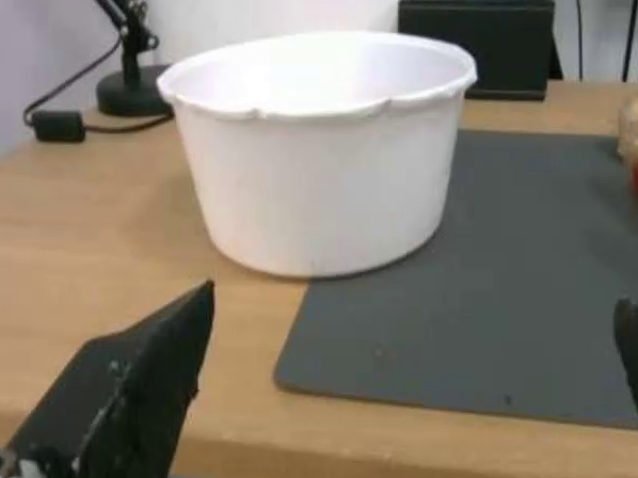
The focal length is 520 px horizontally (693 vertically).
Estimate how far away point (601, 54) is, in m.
2.805
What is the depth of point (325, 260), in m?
0.345
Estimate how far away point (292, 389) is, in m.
0.279
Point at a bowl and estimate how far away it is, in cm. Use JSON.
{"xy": [320, 141], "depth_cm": 30.3}
